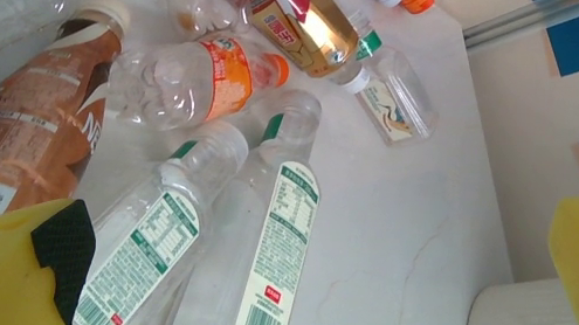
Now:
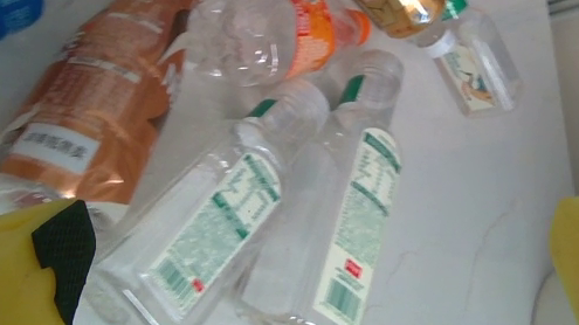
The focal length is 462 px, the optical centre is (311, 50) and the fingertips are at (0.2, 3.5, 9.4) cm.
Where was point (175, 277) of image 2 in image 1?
[94, 313]
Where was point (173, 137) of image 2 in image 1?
[95, 181]
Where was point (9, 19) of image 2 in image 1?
out of view
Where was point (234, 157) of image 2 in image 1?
[154, 196]
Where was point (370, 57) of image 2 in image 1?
[288, 97]
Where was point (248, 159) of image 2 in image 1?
[167, 197]
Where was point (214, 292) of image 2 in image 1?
out of view
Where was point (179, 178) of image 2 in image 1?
[100, 219]
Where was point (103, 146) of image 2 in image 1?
[20, 193]
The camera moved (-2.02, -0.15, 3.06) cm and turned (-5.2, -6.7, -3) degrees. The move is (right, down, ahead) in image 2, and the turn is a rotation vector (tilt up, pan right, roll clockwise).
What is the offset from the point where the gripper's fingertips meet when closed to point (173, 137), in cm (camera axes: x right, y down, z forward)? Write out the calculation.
Match in image 1: (95, 181)
Lens distortion: small, but the parallax is too slight for a reliable depth
Depth by eye ≈ 26.6 cm
Right of the camera = (x − centre x) × depth / focal length = (173 − 311) × 26.6 / 462 = -7.9 cm
Down from the camera = (y − centre y) × depth / focal length = (137 − 50) × 26.6 / 462 = 5.0 cm
Offset = (right, down, depth) − fingertips = (-7.9, 5.0, 26.6) − (0.2, 3.5, 9.4) = (-8.1, 1.5, 17.2) cm
Between the fingers? no
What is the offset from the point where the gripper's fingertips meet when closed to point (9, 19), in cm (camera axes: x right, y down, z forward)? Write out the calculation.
Match in image 1: out of view, so can't triangulate
Depth by eye ≈ 18.2 cm
Right of the camera ≈ -12.1 cm
Down from the camera ≈ -1.3 cm
Offset = (right, down, depth) − fingertips = (-12.1, -1.3, 18.2) − (0.2, 3.5, 9.4) = (-12.3, -4.8, 8.8) cm
Between the fingers? no
